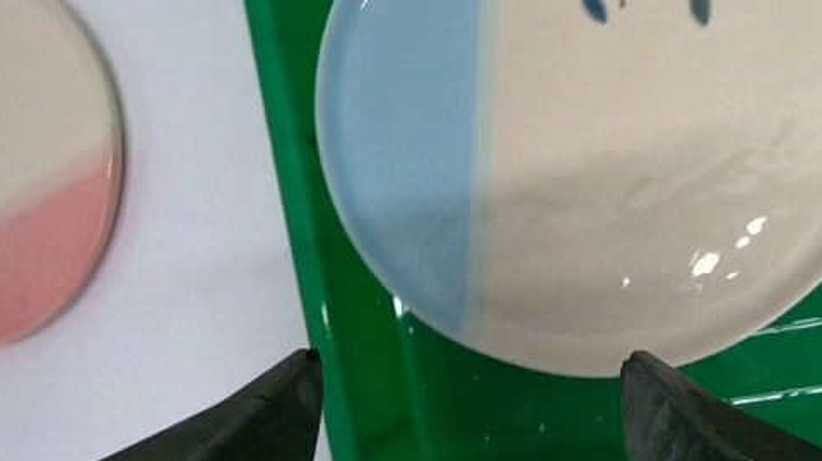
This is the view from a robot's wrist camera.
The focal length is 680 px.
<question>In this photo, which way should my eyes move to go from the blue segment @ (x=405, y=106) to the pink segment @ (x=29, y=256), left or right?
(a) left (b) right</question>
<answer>(a)</answer>
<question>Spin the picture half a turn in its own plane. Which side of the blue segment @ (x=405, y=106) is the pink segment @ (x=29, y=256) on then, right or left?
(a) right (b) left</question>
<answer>(a)</answer>
